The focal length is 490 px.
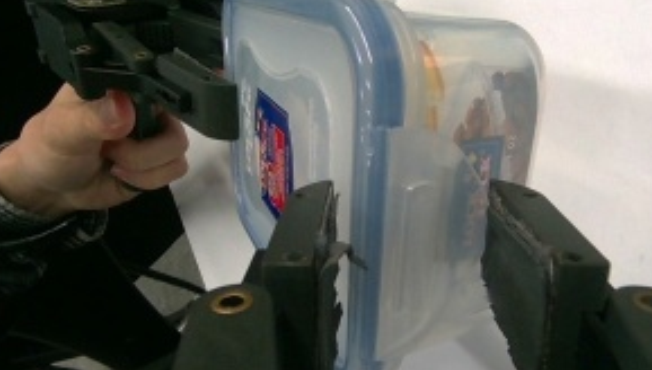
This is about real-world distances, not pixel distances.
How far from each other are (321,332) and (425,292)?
0.127ft

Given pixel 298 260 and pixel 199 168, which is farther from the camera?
pixel 199 168

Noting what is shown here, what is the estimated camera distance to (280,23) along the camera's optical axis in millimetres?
135

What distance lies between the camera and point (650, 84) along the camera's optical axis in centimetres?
17.5

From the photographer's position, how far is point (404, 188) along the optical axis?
3.64 inches

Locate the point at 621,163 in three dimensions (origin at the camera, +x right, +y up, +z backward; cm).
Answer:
(10.5, 0.8, -16.5)

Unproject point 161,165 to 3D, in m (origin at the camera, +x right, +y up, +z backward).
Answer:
(-0.091, 0.011, -0.283)

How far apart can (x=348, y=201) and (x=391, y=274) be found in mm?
17

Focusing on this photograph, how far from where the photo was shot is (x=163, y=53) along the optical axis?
0.828 ft

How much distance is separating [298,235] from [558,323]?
0.04 m

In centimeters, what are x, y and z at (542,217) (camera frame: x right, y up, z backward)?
(3.8, -0.6, -8.2)

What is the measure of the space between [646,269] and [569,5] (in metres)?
0.14

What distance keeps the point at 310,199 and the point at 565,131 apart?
0.451 feet

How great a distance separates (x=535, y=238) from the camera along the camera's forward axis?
7.7 cm

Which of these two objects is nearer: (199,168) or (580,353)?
(580,353)

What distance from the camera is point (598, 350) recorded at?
0.220 feet

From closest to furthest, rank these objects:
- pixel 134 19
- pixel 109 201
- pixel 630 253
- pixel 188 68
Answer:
pixel 630 253 < pixel 188 68 < pixel 134 19 < pixel 109 201

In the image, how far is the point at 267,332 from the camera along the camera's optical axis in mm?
61

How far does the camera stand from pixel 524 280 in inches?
3.09

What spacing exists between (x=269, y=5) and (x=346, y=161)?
0.221ft

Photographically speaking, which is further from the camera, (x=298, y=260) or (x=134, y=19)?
(x=134, y=19)

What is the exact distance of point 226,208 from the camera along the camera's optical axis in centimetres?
30.5

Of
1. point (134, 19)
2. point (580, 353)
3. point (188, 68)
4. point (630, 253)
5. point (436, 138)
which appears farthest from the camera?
point (134, 19)
